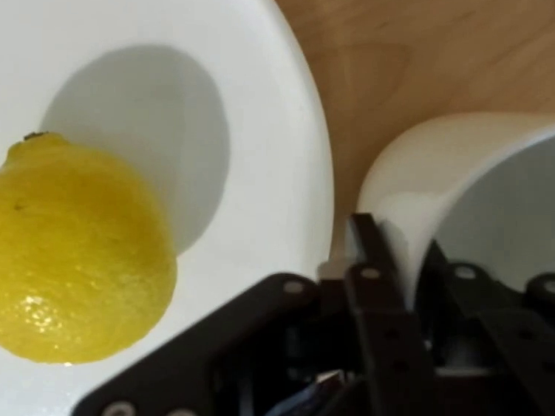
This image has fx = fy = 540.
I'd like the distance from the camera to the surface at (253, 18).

Around 0.189 meters.

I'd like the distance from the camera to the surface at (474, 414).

Around 0.087 meters.

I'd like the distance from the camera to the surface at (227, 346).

Around 0.101 meters.

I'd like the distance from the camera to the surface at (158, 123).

Around 0.207 meters.

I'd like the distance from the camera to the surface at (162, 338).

Around 0.229 meters.

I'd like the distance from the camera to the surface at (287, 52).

Around 0.188 meters.

